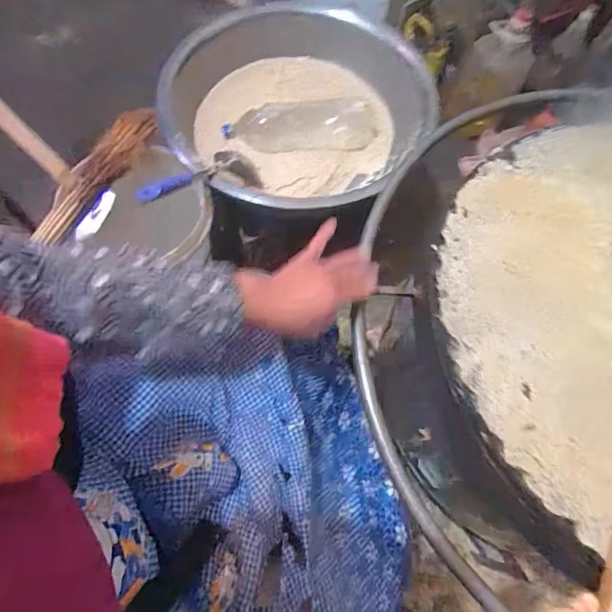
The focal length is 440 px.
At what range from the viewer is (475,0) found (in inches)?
46.74

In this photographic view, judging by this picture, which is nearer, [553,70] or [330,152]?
[330,152]

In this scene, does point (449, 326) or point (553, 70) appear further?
point (553, 70)

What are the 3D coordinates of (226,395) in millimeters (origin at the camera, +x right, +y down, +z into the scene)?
(-97, 108, 530)

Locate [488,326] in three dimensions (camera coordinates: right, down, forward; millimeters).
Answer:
(215, 24, 520)

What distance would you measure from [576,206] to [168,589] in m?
0.668

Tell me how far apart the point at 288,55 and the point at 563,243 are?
2.694ft

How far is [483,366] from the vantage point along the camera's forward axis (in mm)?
501

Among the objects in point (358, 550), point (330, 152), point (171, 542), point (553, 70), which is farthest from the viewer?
point (553, 70)

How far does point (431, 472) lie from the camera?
727mm

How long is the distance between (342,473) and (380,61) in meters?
0.907

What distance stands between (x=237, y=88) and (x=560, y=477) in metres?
1.022

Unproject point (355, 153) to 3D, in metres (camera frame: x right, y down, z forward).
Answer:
(0.110, -0.342, 0.967)

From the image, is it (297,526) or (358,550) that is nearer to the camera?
(297,526)

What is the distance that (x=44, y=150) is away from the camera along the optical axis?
28.14 inches

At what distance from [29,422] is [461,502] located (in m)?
0.657

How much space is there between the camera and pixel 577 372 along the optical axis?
506mm

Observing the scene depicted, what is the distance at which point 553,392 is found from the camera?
0.496 meters

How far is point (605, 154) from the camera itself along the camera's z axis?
605 mm

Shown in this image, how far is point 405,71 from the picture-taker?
1017 mm

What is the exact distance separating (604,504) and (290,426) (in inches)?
13.20

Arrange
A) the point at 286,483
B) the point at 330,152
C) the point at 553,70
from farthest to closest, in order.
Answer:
the point at 553,70
the point at 330,152
the point at 286,483

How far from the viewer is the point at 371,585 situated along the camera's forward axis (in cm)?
56.2
